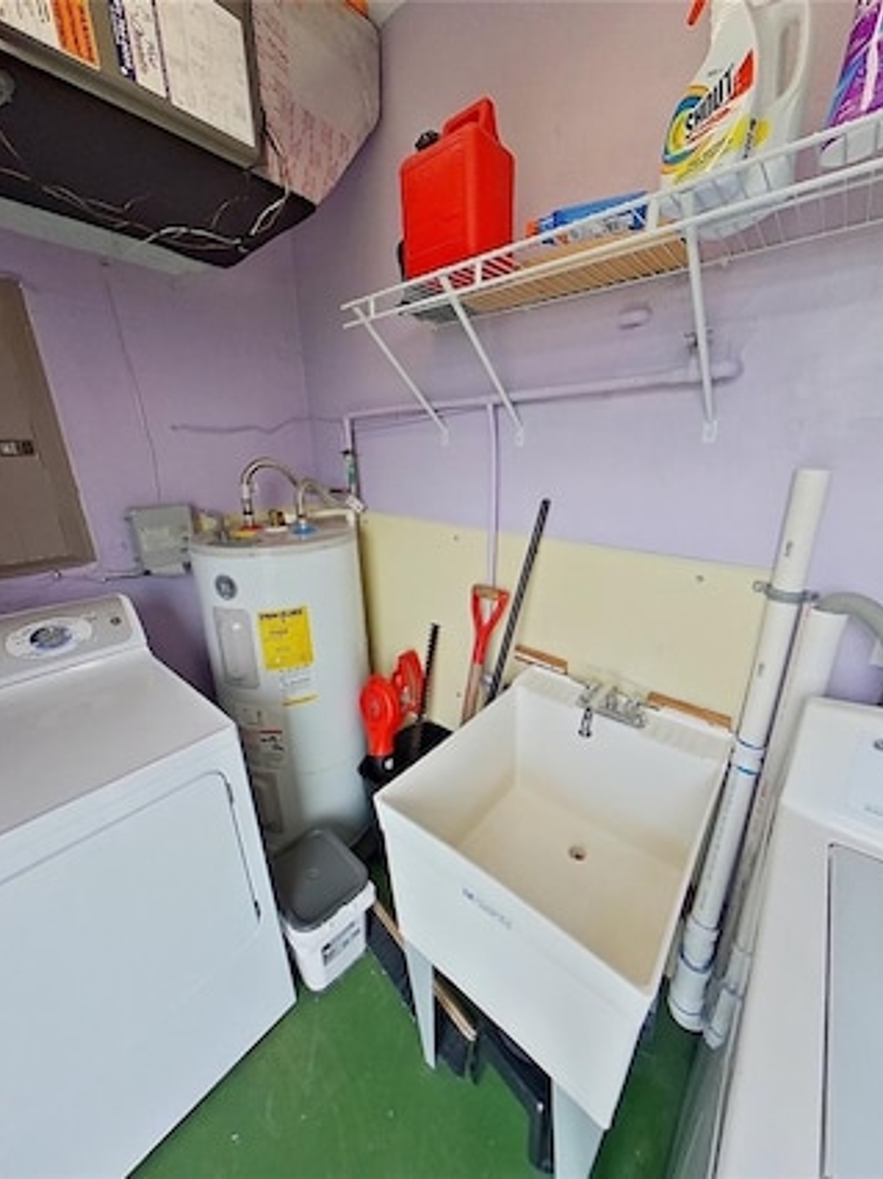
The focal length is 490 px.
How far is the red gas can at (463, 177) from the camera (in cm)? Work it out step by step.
Edges: (488, 97), (404, 278)
Real span ~ 42.7 cm
Span in pixels = sqrt((488 - 404)**2 + (278 - 97)**2) = 200 px
Distance = focal length * real span / span in pixels = 490 * 42.7 / 200 = 104.6 cm
